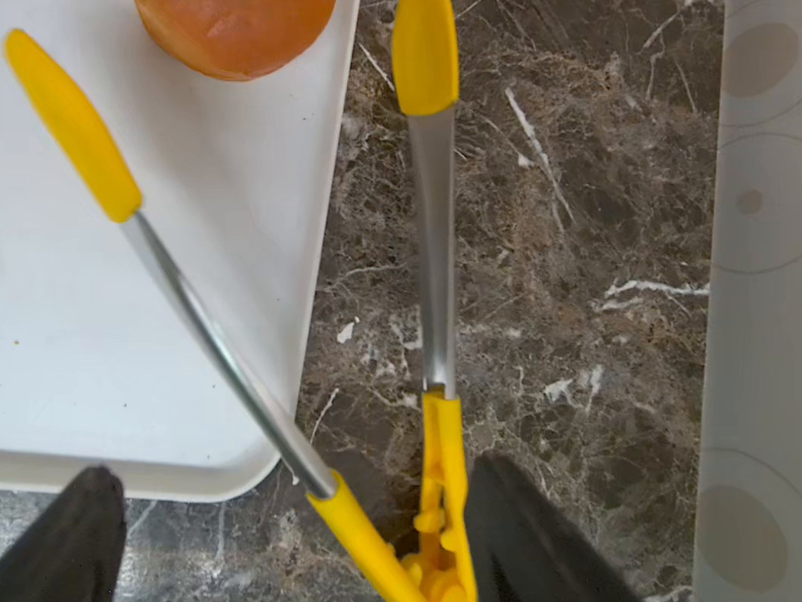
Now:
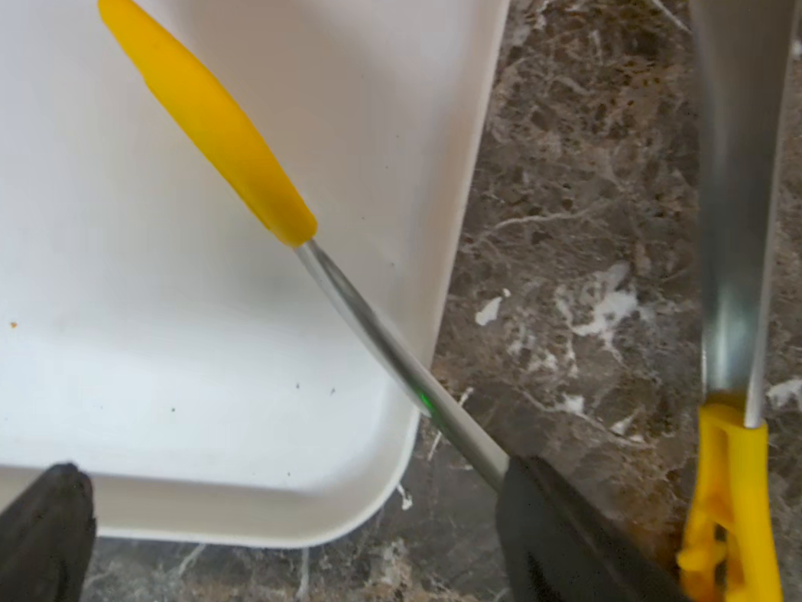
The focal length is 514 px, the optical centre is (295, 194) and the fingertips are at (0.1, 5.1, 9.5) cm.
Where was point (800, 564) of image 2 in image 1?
[590, 526]
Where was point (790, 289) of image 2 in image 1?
[548, 316]
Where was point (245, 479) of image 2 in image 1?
[176, 459]
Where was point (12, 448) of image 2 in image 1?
[6, 434]
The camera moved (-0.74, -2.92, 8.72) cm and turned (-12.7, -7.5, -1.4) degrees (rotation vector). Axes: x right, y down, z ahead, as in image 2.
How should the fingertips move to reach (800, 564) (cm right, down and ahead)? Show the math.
In image 1: (590, 526)
Lens distortion: small
Corrected for the turn = (590, 526) rotated by (12.7, 7.5, 1.4) degrees = (639, 409)
Parallax in x = 639 − 800 = -161 px
Pixels from centre = 639 − 295 = 344 px
Depth = (focal length × move right − pixels from centre × move ahead) / parallax = (514 × (-0.74) − 344 × 8.72) / (-161) = (-380.36 − 2999.68) / (-161) = -3380.04 / (-161) = 21.0 cm
Right of the camera ≈ 20.7 cm
Down from the camera ≈ 14.2 cm
Offset = (right, down, depth) − fingertips = (20.7, 14.2, 21.0) − (0.1, 5.1, 9.5) = (20.6, 9.1, 11.5) cm
Would the fingertips close on that exact spot? no
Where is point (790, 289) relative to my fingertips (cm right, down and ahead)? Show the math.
In image 1: (548, 316)
Lens distortion: small
Corrected for the turn = (548, 316) rotated by (12.7, 7.5, 1.4) degrees = (627, 212)
Parallax in x = 627 − 790 = -163 px
Pixels from centre = 627 − 295 = 332 px
Depth = (focal length × move right − pixels from centre × move ahead) / parallax = (514 × (-0.74) − 332 × 8.72) / (-163) = (-380.36 − 2895.04) / (-163) = -3275.4 / (-163) = 20.1 cm
Right of the camera ≈ 19.4 cm
Down from the camera ≈ 3.5 cm
Offset = (right, down, depth) − fingertips = (19.4, 3.5, 20.1) − (0.1, 5.1, 9.5) = (19.3, -1.6, 10.6) cm
Would the fingertips close on that exact spot? no
